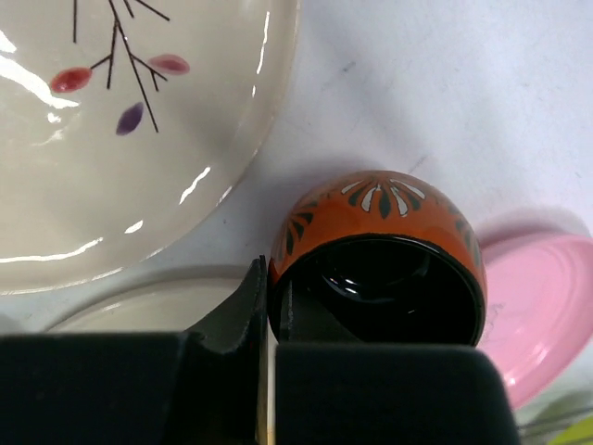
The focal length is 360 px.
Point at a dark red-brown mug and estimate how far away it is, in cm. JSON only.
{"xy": [400, 236], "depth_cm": 10.6}
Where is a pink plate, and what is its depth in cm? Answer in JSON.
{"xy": [538, 328], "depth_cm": 30.0}
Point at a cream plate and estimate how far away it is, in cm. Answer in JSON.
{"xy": [141, 104], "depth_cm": 13.0}
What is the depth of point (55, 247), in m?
0.143
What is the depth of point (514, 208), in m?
0.227
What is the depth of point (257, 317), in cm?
8.8
